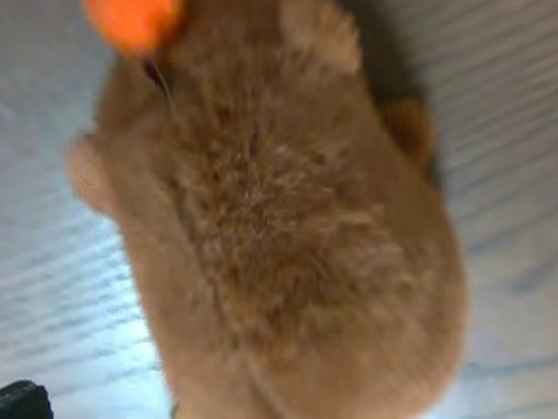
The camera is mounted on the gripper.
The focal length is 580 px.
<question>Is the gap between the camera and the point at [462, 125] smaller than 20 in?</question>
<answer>yep</answer>
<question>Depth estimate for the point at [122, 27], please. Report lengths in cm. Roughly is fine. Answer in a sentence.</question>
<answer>The point at [122, 27] is at a depth of 12 cm.</answer>
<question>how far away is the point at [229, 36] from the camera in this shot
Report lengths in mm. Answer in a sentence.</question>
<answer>In camera coordinates, the point at [229, 36] has a depth of 114 mm.</answer>
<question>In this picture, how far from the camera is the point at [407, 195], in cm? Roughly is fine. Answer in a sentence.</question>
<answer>The point at [407, 195] appears at a camera distance of 12 cm.</answer>
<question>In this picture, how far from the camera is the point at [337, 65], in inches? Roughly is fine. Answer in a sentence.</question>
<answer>In camera coordinates, the point at [337, 65] has a depth of 5 in.</answer>
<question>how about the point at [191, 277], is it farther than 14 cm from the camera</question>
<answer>nope</answer>
